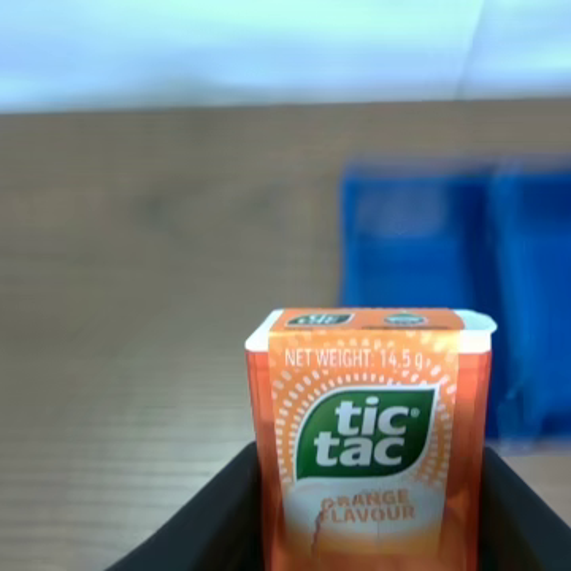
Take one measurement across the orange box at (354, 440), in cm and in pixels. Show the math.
Actual size ≈ 3.5 cm
Edges: (257, 440), (482, 440)
Apparent size = 482 − 257 = 225 px
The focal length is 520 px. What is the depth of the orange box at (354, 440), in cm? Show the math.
Distance from the camera = focal length × actual size / apparent size = 520 × 3.5 / 225 = 8.1 cm
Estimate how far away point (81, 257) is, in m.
0.373
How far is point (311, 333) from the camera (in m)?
0.076
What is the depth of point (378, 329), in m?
0.077
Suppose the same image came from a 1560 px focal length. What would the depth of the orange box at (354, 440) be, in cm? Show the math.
Distance from the camera = focal length × actual size / apparent size = 1560 × 3.5 / 225 = 24.3 cm
